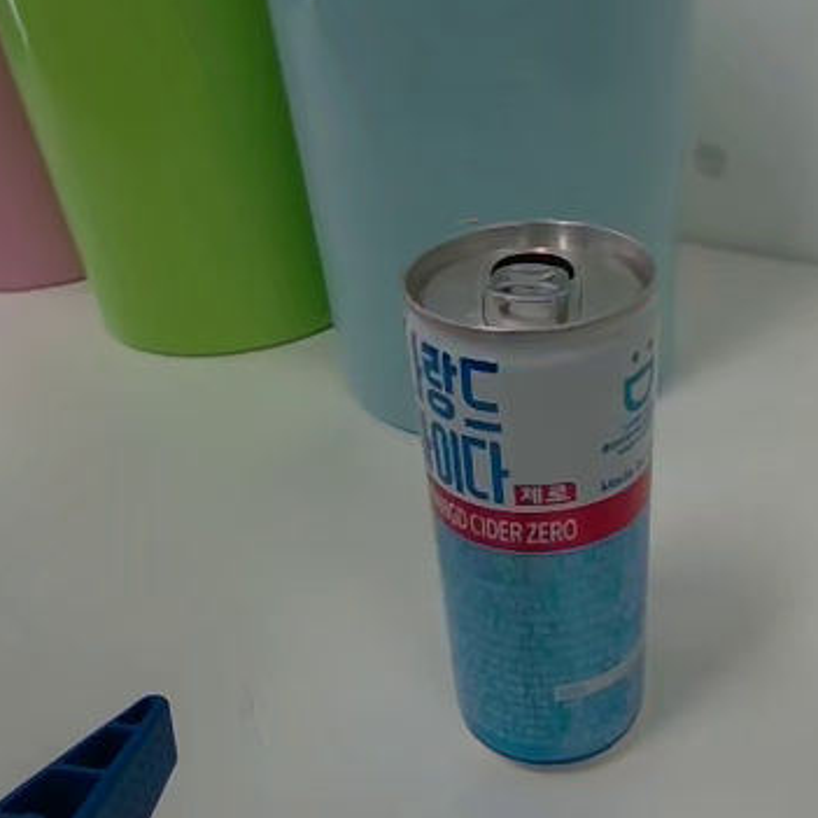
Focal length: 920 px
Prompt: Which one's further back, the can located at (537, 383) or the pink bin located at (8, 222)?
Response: the pink bin

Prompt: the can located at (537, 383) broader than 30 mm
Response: yes

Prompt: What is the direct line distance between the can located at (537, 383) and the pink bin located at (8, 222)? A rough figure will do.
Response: 44 cm

